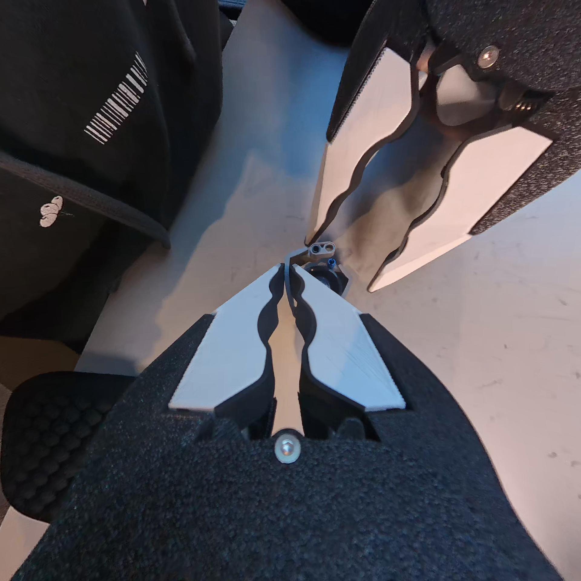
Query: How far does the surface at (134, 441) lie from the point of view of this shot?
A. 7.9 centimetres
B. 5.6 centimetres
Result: B. 5.6 centimetres
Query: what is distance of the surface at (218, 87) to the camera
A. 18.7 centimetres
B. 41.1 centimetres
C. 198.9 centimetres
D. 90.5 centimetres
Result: A. 18.7 centimetres
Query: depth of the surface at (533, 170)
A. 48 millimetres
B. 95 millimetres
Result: B. 95 millimetres
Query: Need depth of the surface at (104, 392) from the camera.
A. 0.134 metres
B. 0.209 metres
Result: B. 0.209 metres
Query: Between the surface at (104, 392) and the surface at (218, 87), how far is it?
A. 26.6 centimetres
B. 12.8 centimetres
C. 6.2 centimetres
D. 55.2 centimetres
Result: A. 26.6 centimetres
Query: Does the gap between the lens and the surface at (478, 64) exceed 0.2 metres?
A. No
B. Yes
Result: A. No
